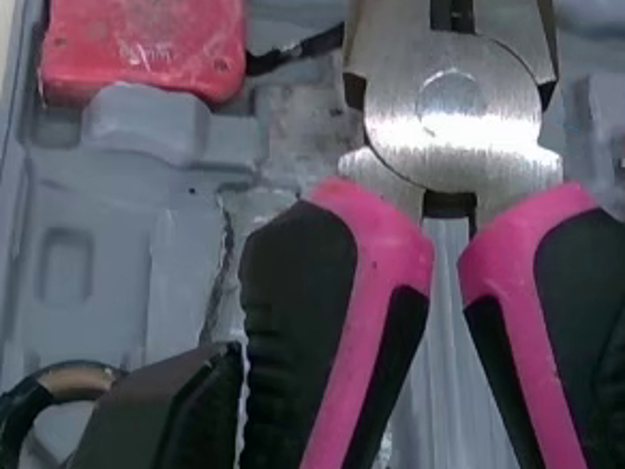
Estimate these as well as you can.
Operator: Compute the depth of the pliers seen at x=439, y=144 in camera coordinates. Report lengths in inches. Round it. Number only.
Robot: 4
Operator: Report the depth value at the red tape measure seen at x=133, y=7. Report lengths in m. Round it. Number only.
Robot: 0.27
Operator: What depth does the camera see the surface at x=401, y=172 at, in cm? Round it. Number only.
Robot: 10
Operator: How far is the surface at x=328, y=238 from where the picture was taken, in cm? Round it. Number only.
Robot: 10
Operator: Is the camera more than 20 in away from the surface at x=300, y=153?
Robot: no
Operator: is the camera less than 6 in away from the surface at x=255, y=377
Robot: yes
